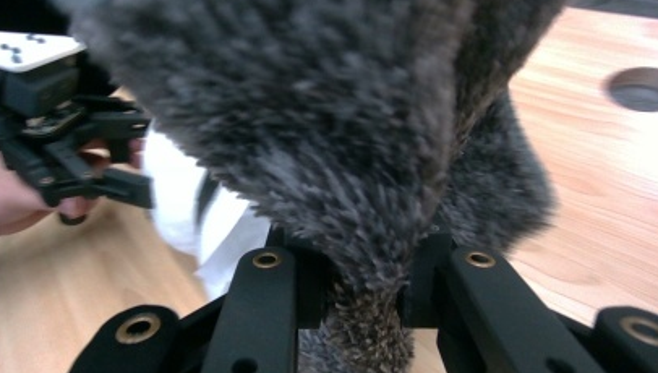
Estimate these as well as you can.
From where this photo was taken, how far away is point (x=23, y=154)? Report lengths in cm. 22.9
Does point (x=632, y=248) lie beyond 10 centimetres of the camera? Yep
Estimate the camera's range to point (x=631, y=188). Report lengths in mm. 231
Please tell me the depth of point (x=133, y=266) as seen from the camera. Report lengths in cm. 31.3
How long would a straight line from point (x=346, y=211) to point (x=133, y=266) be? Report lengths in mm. 308
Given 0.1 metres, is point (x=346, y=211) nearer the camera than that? Yep
